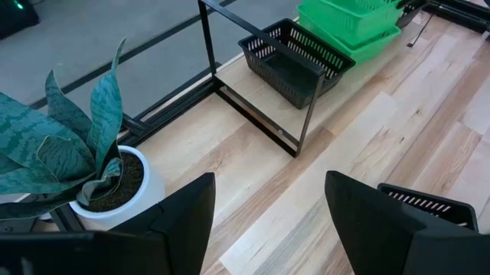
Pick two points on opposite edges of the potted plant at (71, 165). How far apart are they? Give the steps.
Actual span ≈ 15.8 cm
Endpoints: (47, 76), (86, 217)
Span in the image = sqrt((86 - 47)^2 + (217 - 76)^2) = 146 px
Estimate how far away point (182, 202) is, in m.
0.076
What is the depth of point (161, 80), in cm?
168.6
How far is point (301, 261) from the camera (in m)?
0.322
